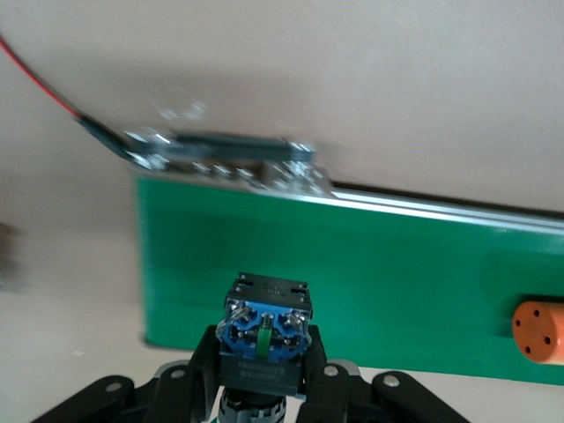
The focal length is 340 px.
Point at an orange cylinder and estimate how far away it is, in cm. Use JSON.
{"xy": [538, 321], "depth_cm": 25.7}
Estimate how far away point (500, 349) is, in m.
0.289
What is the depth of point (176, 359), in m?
0.394
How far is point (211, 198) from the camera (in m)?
0.229
